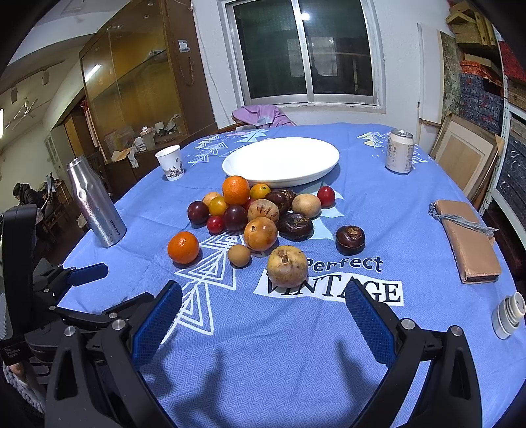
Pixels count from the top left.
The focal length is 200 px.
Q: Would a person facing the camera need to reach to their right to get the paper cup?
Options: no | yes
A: yes
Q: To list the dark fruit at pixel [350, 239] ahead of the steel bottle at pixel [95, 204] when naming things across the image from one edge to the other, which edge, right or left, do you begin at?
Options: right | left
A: right
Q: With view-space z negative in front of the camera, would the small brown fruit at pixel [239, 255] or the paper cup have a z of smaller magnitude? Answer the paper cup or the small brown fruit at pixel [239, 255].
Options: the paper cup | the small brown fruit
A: the small brown fruit
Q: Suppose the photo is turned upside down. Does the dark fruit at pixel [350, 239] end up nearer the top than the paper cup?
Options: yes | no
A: yes
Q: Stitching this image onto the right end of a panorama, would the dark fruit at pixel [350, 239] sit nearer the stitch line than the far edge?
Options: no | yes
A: no
